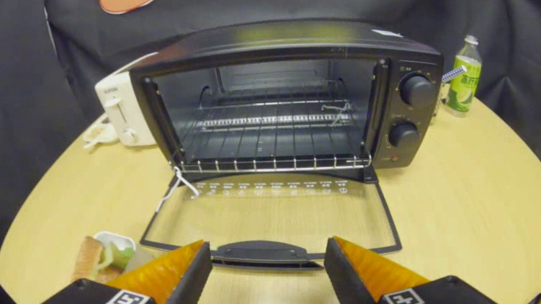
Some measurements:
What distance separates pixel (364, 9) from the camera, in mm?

522 mm

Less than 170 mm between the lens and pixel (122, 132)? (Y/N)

N

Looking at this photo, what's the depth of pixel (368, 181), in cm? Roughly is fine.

27 cm

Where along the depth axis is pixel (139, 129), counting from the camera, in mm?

380 mm

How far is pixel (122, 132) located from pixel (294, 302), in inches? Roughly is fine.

17 in

